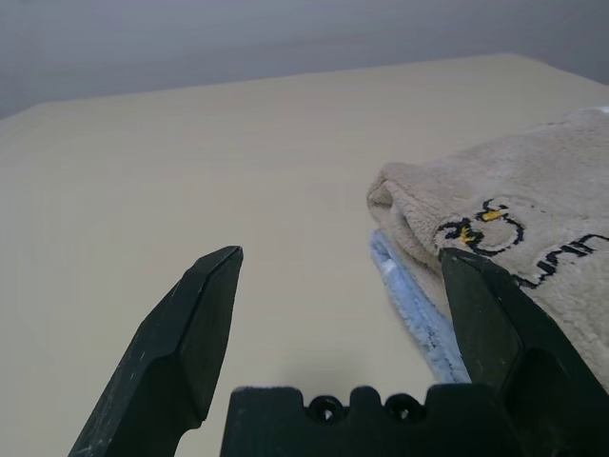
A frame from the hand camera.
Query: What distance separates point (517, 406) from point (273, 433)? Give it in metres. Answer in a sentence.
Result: Measured point to point, point (517, 406) and point (273, 433) are 0.057 m apart.
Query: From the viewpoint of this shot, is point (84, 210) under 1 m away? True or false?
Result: True
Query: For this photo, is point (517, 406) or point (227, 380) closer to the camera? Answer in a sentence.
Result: The nearer to the camera, of point (517, 406) and point (227, 380), is point (517, 406).
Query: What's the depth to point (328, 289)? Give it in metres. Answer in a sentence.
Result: From the look of it, point (328, 289) is 0.248 m from the camera.
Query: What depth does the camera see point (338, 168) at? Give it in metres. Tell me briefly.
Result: The image puts point (338, 168) at a depth of 0.417 m.
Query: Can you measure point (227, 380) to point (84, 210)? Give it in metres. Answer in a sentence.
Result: The segment joining point (227, 380) and point (84, 210) has a length of 0.289 m.
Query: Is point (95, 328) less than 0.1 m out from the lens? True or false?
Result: False
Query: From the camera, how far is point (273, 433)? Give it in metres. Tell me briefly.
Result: Point (273, 433) lies at roughly 0.061 m from the camera.
